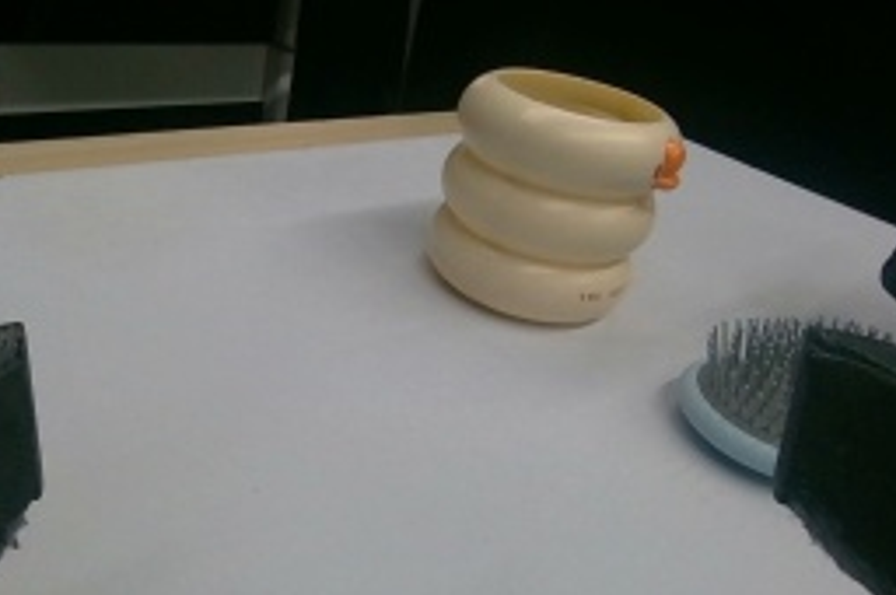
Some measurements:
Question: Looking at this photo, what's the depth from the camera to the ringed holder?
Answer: About 0.329 meters.

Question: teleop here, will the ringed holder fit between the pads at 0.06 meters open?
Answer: No.

